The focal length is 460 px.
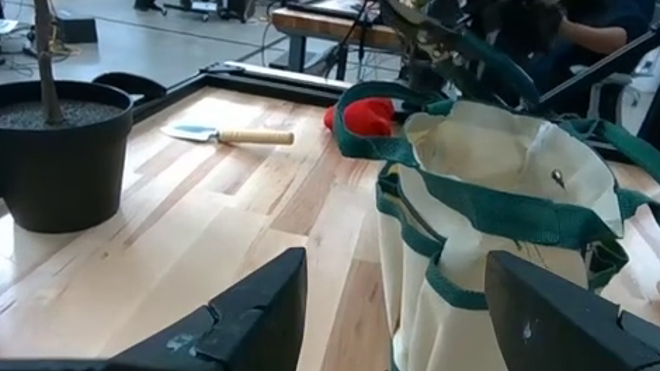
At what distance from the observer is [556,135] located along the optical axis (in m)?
0.32

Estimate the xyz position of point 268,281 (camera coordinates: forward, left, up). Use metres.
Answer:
(0.086, 0.011, -0.018)

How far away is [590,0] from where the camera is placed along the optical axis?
373 mm

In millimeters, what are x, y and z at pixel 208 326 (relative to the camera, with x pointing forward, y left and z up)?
(68, 18, -21)

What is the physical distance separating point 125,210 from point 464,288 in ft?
1.13

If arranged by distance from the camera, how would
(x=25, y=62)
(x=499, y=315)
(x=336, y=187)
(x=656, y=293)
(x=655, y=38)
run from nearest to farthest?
(x=499, y=315) → (x=656, y=293) → (x=336, y=187) → (x=655, y=38) → (x=25, y=62)

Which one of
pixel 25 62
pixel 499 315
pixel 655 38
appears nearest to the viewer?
pixel 499 315

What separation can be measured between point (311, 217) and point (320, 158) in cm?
14.5

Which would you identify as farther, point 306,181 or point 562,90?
point 562,90

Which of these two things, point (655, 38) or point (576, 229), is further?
point (655, 38)

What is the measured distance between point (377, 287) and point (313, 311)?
6.1cm

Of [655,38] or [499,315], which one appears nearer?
[499,315]

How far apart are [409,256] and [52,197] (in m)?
0.30

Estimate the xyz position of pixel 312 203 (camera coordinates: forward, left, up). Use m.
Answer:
(0.487, 0.018, -0.019)

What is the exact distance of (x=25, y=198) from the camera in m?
0.37

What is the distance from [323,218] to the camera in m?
0.46

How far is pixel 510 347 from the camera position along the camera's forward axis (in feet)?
0.29

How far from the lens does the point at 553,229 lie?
0.19 m

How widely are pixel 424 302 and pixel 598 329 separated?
0.560 feet

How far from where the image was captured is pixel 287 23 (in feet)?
5.85

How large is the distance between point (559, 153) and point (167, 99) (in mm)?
559

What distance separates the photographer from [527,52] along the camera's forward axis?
1.373 ft

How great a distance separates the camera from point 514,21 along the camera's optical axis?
40.7 centimetres
